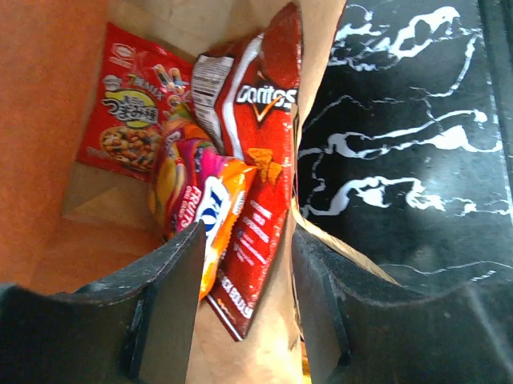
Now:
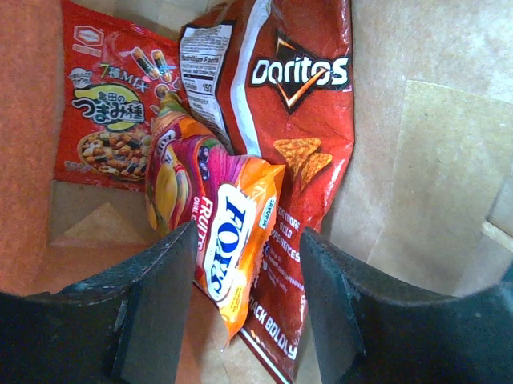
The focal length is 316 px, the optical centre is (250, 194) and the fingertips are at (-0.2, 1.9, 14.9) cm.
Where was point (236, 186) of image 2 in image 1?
[218, 179]
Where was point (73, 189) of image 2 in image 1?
[89, 171]
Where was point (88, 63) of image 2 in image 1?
[120, 72]
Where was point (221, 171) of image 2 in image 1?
[210, 167]
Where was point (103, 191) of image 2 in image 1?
[113, 177]
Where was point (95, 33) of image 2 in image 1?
[129, 50]
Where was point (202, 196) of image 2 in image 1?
[193, 186]
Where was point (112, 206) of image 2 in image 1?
[119, 191]
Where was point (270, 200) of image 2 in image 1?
[243, 192]
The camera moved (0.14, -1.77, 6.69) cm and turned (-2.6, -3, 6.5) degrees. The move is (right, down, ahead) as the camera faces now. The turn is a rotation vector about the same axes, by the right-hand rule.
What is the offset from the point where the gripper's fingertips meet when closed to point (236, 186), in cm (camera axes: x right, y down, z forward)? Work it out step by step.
Same point in image 1: (218, 179)
Lens distortion: small
Without the rotation = (218, 179) rotated by (2.6, 3, -6.5) degrees = (232, 167)
Disparity in y = 167 - 186 = -19 px
Pixels from centre = 167 - 194 = -27 px
Depth = (focal length * move down - pixels from centre * move ahead) / disparity = (316 * (-1.77) - (-27) * 6.69) / (-19) = (-559.32 - (-180.63)) / (-19) = -378.69 / (-19) = 19.9 cm
Right of the camera = (x - centre x) * depth / focal length = (236 - 250) * 19.9 / 316 = -0.9 cm
Down from the camera = (y - centre y) * depth / focal length = (186 - 194) * 19.9 / 316 = -0.5 cm
From the fingertips = (right, down, depth) - fingertips = (-0.9, -0.5, 19.9) - (-0.2, 1.9, 14.9) = (-0.7, -2.4, 5.0) cm
Between the fingers? no
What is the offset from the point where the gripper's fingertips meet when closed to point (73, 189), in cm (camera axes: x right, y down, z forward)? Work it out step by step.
Same point in image 1: (89, 171)
Lens distortion: small
Without the rotation = (89, 171) rotated by (2.6, 3, -6.5) degrees = (107, 174)
Disparity in x = 107 - 73 = 34 px
Pixels from centre = 107 - 250 = -143 px
Depth = (focal length * move right - pixels from centre * move ahead) / disparity = (316 * 0.14 - (-143) * 6.69) / 34 = (44.24 - (-956.67)) / 34 = 1000.91 / 34 = 29.4 cm
Right of the camera ~ -16.7 cm
Down from the camera ~ -0.5 cm
From the fingertips = (right, down, depth) - fingertips = (-16.7, -0.5, 29.4) - (-0.2, 1.9, 14.9) = (-16.5, -2.4, 14.5) cm
Between the fingers? no
